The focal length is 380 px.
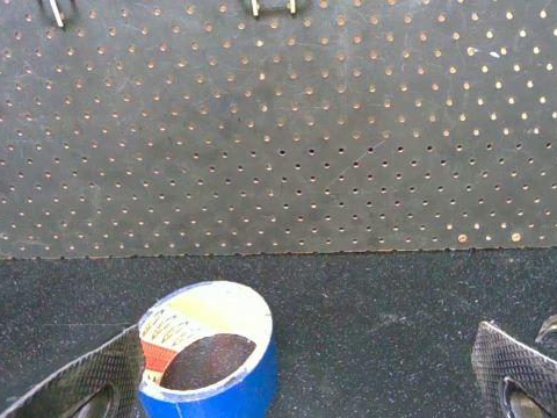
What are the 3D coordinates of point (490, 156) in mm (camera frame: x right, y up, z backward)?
(185, 46, -317)

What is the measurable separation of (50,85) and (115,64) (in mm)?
62

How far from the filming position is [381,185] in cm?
33.9

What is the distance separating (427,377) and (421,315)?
2.25 inches

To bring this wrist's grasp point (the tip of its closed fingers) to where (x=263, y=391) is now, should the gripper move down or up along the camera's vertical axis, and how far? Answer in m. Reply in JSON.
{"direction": "down", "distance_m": 0.078}

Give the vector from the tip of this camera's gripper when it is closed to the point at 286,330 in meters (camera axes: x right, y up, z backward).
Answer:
(-0.002, -0.063, -0.195)

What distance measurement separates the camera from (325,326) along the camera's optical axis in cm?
29.2

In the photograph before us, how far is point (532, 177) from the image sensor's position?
0.321 m

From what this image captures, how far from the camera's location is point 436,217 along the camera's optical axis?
13.60 inches

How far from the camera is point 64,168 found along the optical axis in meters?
0.368

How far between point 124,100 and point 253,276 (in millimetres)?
190

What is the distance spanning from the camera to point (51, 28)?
0.318 m

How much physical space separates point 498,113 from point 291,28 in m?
0.183

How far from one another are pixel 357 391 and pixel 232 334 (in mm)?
103

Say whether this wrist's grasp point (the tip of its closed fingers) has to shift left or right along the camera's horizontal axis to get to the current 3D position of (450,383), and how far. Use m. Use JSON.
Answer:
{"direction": "right", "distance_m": 0.105}

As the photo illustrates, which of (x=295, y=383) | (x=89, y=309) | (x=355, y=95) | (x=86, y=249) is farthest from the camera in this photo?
(x=86, y=249)

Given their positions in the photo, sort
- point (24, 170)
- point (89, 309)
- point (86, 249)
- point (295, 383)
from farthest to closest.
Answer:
point (86, 249) > point (24, 170) > point (89, 309) > point (295, 383)

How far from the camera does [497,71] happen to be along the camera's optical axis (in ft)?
0.951

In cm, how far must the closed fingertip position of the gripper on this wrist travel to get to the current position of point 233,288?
17.8

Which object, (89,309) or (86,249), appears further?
(86,249)

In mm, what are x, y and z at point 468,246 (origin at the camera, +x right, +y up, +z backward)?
(184, -37, -354)

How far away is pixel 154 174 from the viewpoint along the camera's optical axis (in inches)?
14.15

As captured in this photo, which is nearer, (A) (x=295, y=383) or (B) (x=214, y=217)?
(A) (x=295, y=383)

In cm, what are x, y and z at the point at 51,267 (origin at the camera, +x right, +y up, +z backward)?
(-22.4, -5.8, -39.4)

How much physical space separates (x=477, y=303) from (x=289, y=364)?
0.160 meters

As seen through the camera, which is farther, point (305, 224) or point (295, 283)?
point (305, 224)

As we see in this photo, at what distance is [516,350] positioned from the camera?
3.01 inches
